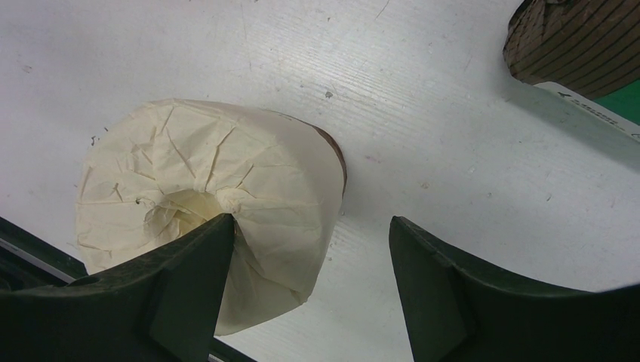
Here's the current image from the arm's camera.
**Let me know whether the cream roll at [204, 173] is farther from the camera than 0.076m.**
Yes.

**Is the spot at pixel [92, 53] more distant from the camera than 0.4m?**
No.

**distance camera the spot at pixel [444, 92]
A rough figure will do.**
0.22m.

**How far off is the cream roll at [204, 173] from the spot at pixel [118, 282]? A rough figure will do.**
0.07m.

